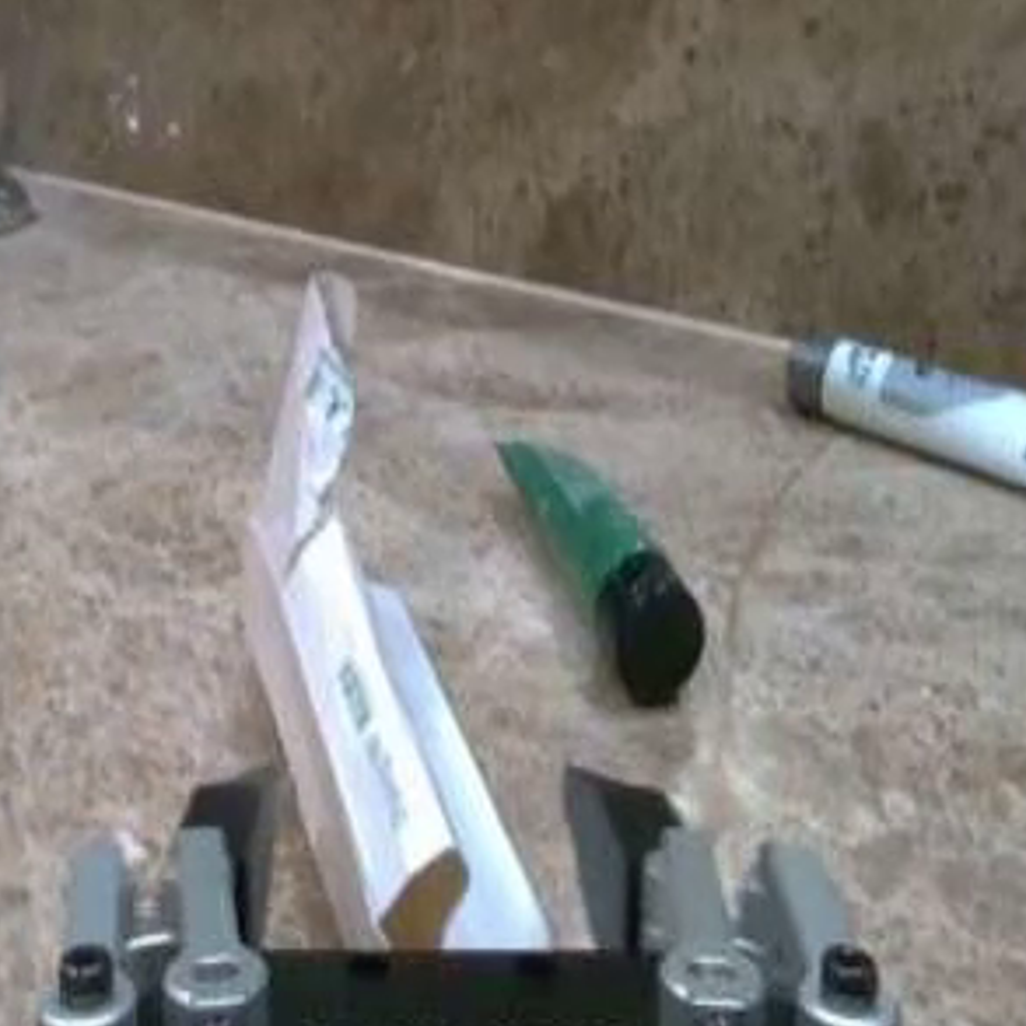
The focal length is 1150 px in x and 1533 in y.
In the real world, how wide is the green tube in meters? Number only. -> 0.02
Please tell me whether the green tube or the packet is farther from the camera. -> green tube
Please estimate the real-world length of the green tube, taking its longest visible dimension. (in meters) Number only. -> 0.08
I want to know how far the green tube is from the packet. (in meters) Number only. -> 0.10
